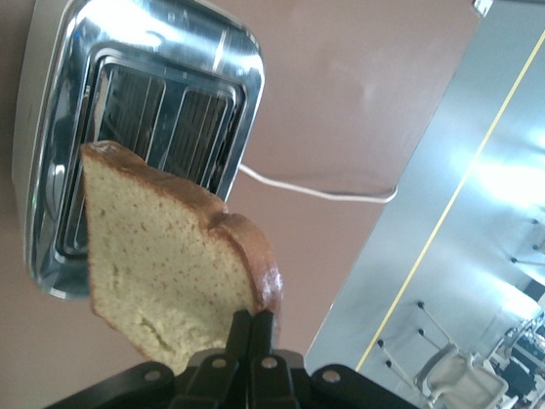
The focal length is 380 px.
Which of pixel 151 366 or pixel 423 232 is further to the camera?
pixel 423 232

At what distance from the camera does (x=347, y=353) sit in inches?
111.52

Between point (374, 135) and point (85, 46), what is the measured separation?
56.2cm

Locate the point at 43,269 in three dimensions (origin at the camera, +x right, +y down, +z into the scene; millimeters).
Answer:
(-170, 49, 284)

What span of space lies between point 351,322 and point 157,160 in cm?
257.2

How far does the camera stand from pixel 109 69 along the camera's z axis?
0.248 metres

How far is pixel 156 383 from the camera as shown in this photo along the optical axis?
108mm

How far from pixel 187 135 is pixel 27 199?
122 millimetres

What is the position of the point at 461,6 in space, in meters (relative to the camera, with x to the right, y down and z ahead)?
(0.343, -0.360, 0.665)

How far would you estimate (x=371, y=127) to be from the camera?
2.262ft

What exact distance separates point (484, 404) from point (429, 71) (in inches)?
107.70

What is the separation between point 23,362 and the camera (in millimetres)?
522

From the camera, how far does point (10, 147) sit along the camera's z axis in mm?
393

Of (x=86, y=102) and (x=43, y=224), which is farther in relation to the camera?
(x=43, y=224)

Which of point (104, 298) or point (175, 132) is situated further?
point (175, 132)

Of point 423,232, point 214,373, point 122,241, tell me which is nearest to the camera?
point 214,373

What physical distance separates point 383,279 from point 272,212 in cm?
215.1

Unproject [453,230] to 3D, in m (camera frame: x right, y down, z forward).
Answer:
(1.396, 0.203, 2.873)

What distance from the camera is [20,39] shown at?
35.6cm

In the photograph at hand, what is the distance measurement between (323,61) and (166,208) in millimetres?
464

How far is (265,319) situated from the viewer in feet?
0.492

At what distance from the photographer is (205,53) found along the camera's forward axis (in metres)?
0.276

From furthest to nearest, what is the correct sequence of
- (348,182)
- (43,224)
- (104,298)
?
(348,182), (43,224), (104,298)
